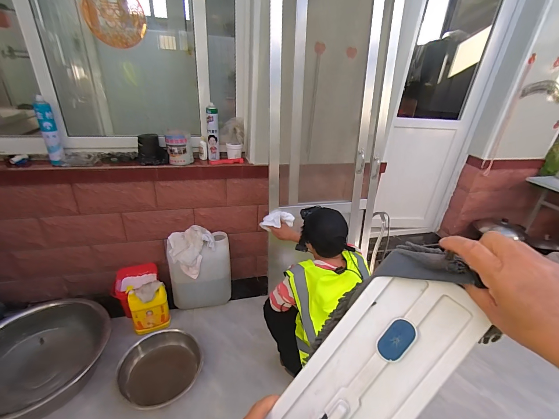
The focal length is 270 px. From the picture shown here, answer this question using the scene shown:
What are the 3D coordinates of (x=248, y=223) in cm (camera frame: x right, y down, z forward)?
(-20.7, 9.6, 181.9)

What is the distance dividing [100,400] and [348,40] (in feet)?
6.948

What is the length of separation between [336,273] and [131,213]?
4.021 feet

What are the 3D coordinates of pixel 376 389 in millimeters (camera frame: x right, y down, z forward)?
(110, 205, 311)

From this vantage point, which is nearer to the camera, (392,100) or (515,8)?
(392,100)

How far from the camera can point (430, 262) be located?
31.2 cm

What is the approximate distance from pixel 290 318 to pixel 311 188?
29.29 inches

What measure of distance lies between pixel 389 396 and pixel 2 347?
1.755 meters

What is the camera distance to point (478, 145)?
84.04 inches

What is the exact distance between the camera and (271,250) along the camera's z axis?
5.210 ft

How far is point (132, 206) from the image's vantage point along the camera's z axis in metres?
1.562

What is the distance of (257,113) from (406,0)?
921mm

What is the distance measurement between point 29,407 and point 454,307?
64.77 inches

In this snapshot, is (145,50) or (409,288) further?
(145,50)

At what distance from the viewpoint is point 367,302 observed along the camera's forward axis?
33.9 cm

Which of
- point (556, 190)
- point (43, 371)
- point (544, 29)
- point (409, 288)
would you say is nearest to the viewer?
point (409, 288)

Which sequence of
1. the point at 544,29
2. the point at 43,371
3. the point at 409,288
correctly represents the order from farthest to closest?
the point at 544,29
the point at 43,371
the point at 409,288

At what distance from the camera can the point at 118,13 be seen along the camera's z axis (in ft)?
3.996

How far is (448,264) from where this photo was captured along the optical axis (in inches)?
11.84

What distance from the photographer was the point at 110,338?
1335 millimetres

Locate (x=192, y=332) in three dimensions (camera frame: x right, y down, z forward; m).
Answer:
(-0.511, 0.721, 1.586)

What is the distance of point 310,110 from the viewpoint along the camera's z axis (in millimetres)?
1552

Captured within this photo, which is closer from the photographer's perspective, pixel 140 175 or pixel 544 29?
pixel 140 175
